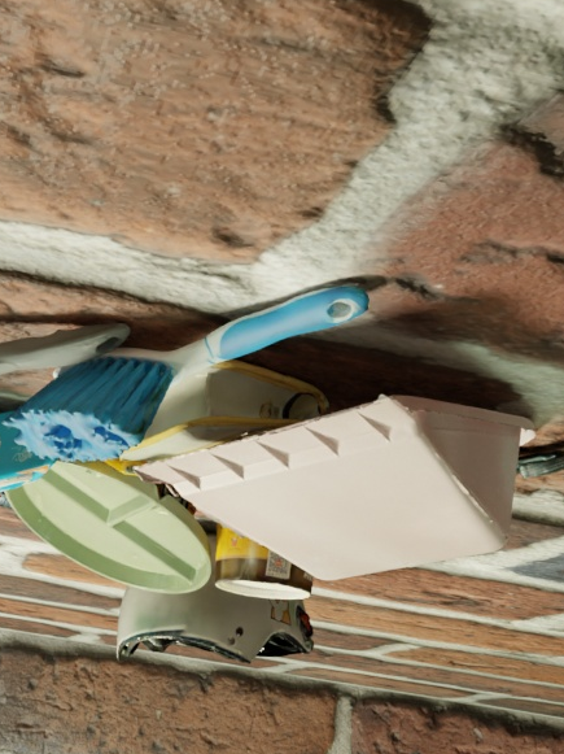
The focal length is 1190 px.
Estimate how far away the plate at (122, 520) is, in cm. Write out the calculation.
Edges: (10, 490), (203, 587)
True size across the line of sight: about 21.8 cm
Apparent size = sqrt((203 - 10)^2 + (587 - 490)^2) = 216 px
Depth = focal length * true size / apparent size = 1190 * 21.8 / 216 = 120.1 cm
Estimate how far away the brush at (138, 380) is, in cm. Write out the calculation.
Edges: (8, 424), (370, 304)
True size across the line of sight: about 26.0 cm
Apparent size = sqrt((370 - 8)^2 + (424 - 304)^2) = 381 px
Depth = focal length * true size / apparent size = 1190 * 26.0 / 381 = 81.2 cm
